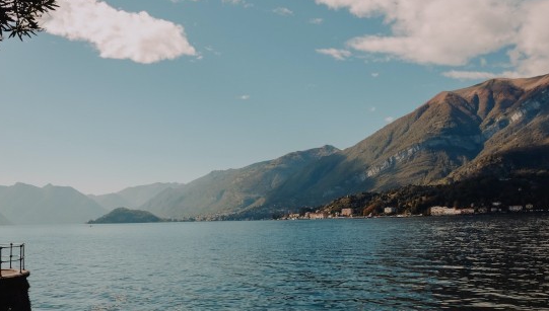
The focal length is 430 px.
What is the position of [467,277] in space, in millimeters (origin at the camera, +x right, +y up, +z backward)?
(20053, -12702, -44200)

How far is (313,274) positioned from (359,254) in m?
22.8

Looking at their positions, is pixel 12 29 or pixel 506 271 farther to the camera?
pixel 506 271

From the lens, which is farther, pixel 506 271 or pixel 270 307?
pixel 506 271

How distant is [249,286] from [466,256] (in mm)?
35386

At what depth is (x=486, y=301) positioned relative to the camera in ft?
106

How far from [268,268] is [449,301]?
3095 cm

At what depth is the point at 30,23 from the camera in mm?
17291

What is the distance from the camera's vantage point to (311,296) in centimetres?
3741

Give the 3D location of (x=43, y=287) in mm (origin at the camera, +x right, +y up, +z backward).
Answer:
(-28034, -16004, -50621)

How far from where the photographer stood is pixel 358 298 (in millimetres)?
35424

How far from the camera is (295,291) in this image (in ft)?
133

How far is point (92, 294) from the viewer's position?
145 feet

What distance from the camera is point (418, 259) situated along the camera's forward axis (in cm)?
6091

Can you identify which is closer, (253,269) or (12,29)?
(12,29)

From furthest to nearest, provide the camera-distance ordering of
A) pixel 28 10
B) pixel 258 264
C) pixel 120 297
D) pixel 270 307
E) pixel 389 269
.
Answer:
1. pixel 258 264
2. pixel 389 269
3. pixel 120 297
4. pixel 270 307
5. pixel 28 10

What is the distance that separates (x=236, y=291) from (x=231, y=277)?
11.0m

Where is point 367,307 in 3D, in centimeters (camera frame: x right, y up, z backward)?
(704, -1150, -3182)

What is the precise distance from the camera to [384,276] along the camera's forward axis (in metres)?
47.2

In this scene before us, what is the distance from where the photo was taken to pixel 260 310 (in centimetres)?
3257

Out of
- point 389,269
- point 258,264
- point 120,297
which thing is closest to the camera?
point 120,297

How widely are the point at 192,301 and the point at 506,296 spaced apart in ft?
86.4

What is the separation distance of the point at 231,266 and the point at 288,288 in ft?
76.5
